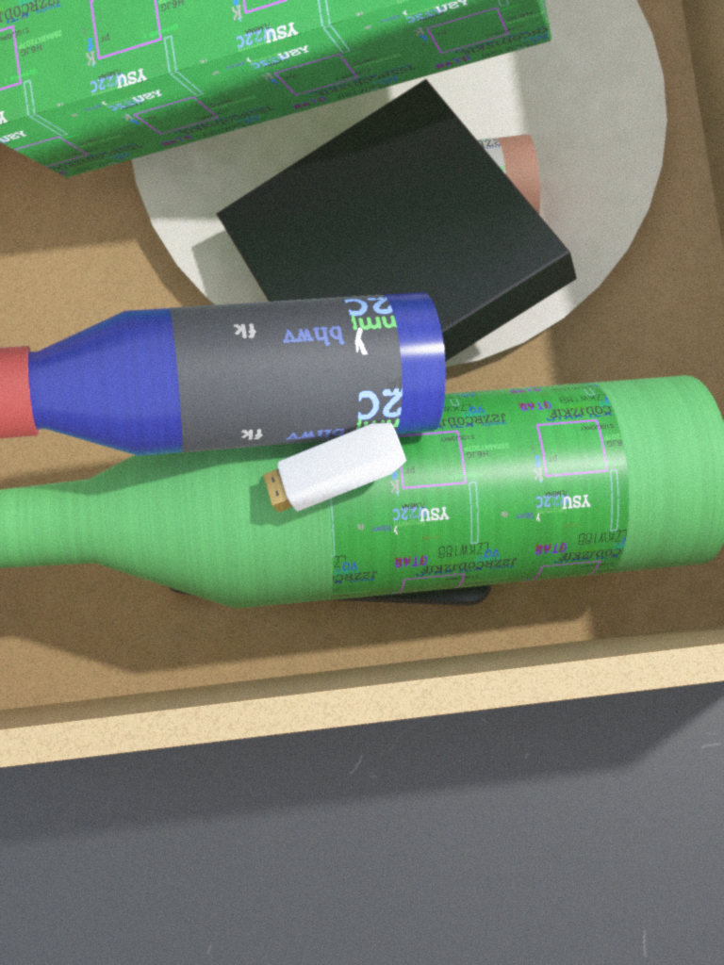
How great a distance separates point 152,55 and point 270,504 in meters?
0.176

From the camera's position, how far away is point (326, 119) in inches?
22.32

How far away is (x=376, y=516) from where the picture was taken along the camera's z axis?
1.339 ft

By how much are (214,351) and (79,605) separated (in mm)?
216

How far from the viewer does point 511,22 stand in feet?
1.406

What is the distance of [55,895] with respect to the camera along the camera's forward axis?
0.525 metres

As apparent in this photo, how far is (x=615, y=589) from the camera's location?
539mm

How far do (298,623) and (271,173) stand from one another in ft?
0.723

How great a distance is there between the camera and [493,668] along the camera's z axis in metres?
0.337

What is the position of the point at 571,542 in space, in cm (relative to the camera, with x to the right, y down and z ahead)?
(7.8, 2.2, 42.3)

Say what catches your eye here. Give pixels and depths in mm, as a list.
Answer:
- box (403, 222): 477 mm
- bottle (233, 375): 369 mm

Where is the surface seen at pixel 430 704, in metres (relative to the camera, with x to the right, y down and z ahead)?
(0.019, 0.062, 0.319)

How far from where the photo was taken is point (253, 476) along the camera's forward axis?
404 mm

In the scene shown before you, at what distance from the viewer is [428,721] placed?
1.753 ft

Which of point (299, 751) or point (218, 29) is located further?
point (299, 751)

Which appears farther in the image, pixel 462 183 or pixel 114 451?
pixel 114 451

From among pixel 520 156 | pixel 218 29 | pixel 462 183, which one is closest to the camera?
pixel 218 29

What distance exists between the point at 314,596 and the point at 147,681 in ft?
0.473
